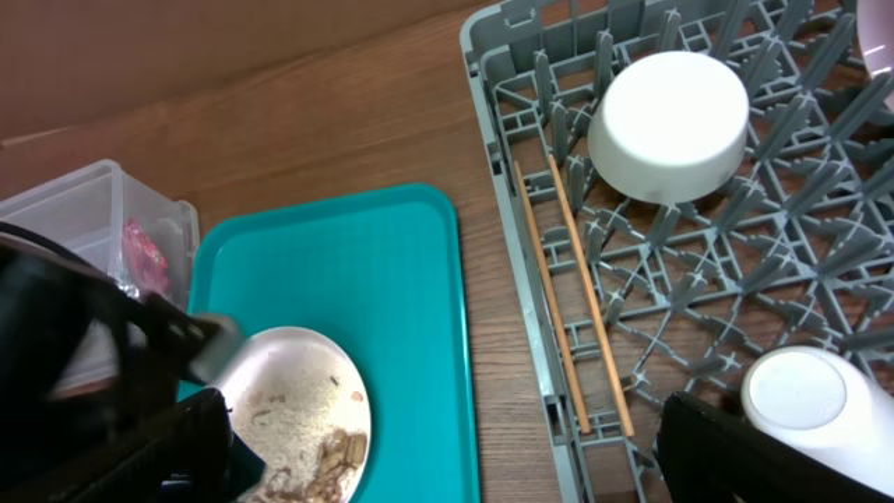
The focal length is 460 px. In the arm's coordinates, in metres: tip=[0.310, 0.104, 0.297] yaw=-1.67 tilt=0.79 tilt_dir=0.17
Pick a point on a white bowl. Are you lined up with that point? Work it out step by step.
White bowl: at (668, 126)
Going straight down, the gripper lands at: (538, 406)
Gap right in the image ~ 0.110 m
Gap up in the image ~ 0.192 m
Image right, in the arm's axes = (cos(yaw), sin(yaw)) = (cos(-1.67), sin(-1.67)) = (-0.099, -0.995)
Image up, in the arm's axes = (-sin(yaw), cos(yaw)) = (0.995, -0.099)
Move = gap right * image right + gap up * image up = 0.110 * (-0.099, -0.995) + 0.192 * (0.995, -0.099) = (0.180, -0.128) m
Goal = tip + move = (0.310, 0.104) + (0.180, -0.128) = (0.490, -0.024) m
Distance to move = sqrt(0.180**2 + (-0.128)**2) = 0.221 m
Lined up (within 0.02 m)? 0.221 >= 0.02, so no
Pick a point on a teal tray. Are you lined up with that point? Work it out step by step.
Teal tray: at (340, 266)
Going straight down, the gripper lands at: (538, 406)
Gap right in the image ~ -0.194 m
Gap up in the image ~ 0.135 m
Image right, in the arm's axes = (cos(yaw), sin(yaw)) = (cos(-1.67), sin(-1.67)) = (-0.099, -0.995)
Image up, in the arm's axes = (-sin(yaw), cos(yaw)) = (0.995, -0.099)
Move = gap right * image right + gap up * image up = -0.194 * (-0.099, -0.995) + 0.135 * (0.995, -0.099) = (0.154, 0.180) m
Goal = tip + move = (0.310, 0.104) + (0.154, 0.180) = (0.464, 0.284) m
Distance to move = sqrt(0.154**2 + 0.180**2) = 0.237 m
Lined up (within 0.02 m)? 0.237 >= 0.02, so no
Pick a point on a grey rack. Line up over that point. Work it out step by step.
Grey rack: at (743, 273)
Going straight down, the gripper lands at: (538, 406)
Gap right in the image ~ 0.167 m
Gap up in the image ~ 0.100 m
Image right, in the arm's axes = (cos(yaw), sin(yaw)) = (cos(-1.67), sin(-1.67)) = (-0.099, -0.995)
Image up, in the arm's axes = (-sin(yaw), cos(yaw)) = (0.995, -0.099)
Move = gap right * image right + gap up * image up = 0.167 * (-0.099, -0.995) + 0.100 * (0.995, -0.099) = (0.083, -0.176) m
Goal = tip + move = (0.310, 0.104) + (0.083, -0.176) = (0.393, -0.072) m
Distance to move = sqrt(0.083**2 + (-0.176)**2) = 0.195 m
Lined up to begin with (within 0.02 m)? 0.195 >= 0.02, so no
